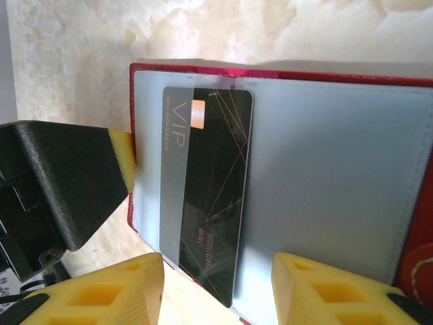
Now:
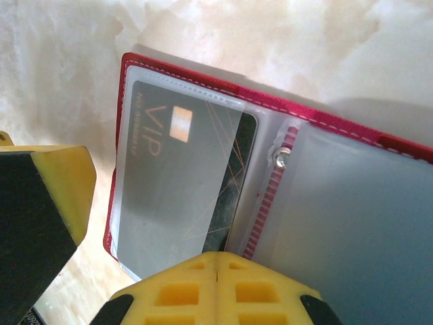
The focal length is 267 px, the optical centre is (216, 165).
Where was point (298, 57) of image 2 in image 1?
[249, 42]
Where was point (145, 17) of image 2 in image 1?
[150, 27]
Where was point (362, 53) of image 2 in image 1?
[288, 33]
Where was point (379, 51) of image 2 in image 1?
[297, 30]
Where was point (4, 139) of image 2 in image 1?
hidden
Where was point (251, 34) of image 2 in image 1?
[218, 30]
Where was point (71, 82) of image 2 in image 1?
[101, 85]
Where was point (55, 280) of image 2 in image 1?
[92, 256]
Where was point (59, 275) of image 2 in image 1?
[95, 251]
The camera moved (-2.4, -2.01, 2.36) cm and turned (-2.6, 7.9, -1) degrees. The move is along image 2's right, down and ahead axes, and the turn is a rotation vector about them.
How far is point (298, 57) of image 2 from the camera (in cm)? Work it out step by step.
Same point in image 1: (249, 42)
Lens distortion: small
Corrected for the turn = (249, 42) rotated by (2.6, -7.9, 1) degrees = (215, 28)
Parallax in x = 215 - 298 = -83 px
Pixels from centre = 215 - 216 = -1 px
Depth = (focal length * move right - pixels from centre * move ahead) / parallax = (267 * (-2.4) - (-1) * 2.36) / (-83) = (-640.8 - (-2.36)) / (-83) = -638.44 / (-83) = 7.7 cm
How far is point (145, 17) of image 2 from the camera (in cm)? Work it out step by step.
Same point in image 1: (150, 27)
Lens distortion: small
Corrected for the turn = (150, 27) rotated by (2.6, -7.9, 1) degrees = (110, 3)
Parallax in x = 110 - 145 = -35 px
Pixels from centre = 110 - 216 = -106 px
Depth = (focal length * move right - pixels from centre * move ahead) / parallax = (267 * (-2.4) - (-106) * 2.36) / (-35) = (-640.8 - (-250.16)) / (-35) = -390.64 / (-35) = 11.2 cm
